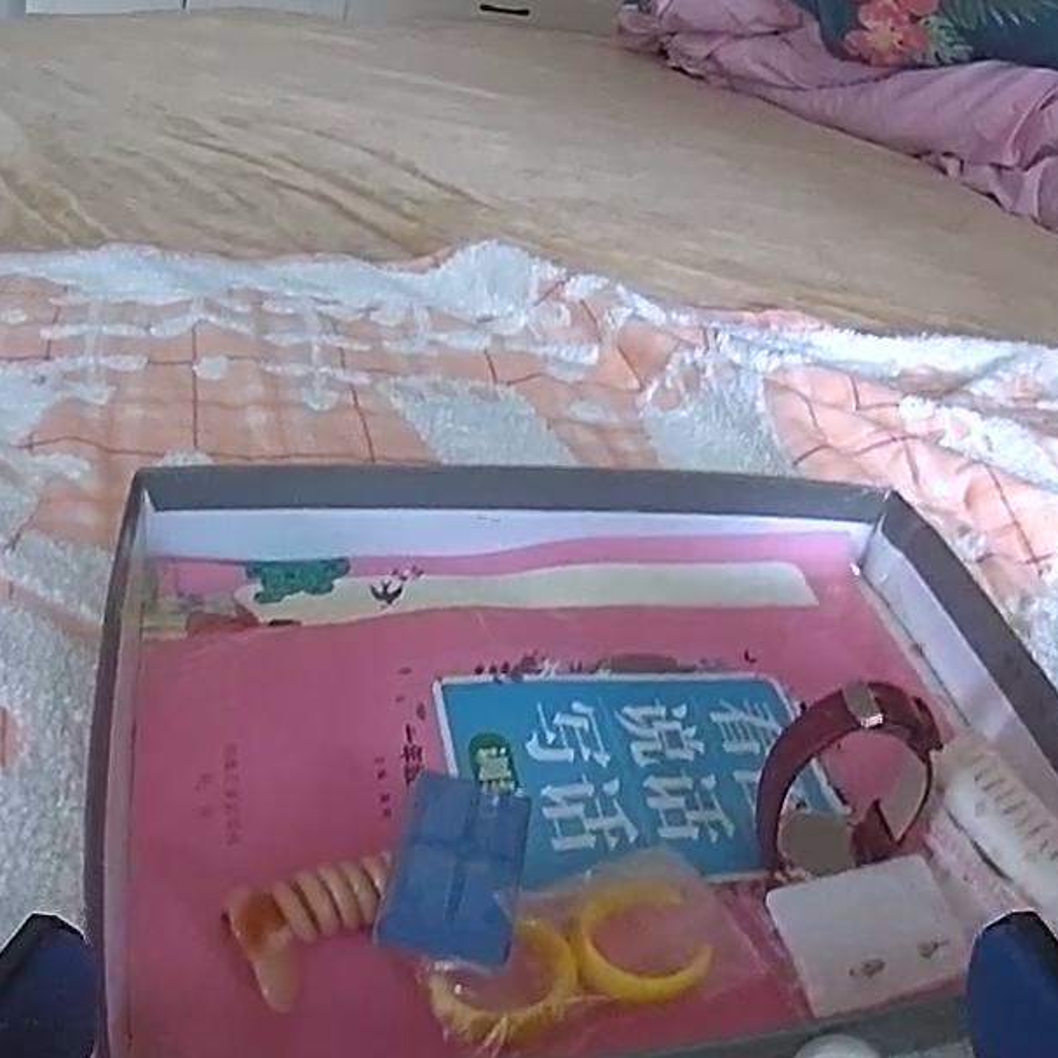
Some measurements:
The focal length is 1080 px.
Question: Which direction on screen, down or up, brings the shallow grey box at (182, 513) to the small blue packet?
Answer: Down

Question: The shallow grey box at (182, 513) is fixed in place; which horizontal direction should the small blue packet be shifted to reach it?
Answer: Left

Question: Considering the gripper fingers open to 7 cm, is the small blue packet narrow enough to fit between them? Answer yes or no.
Answer: Yes

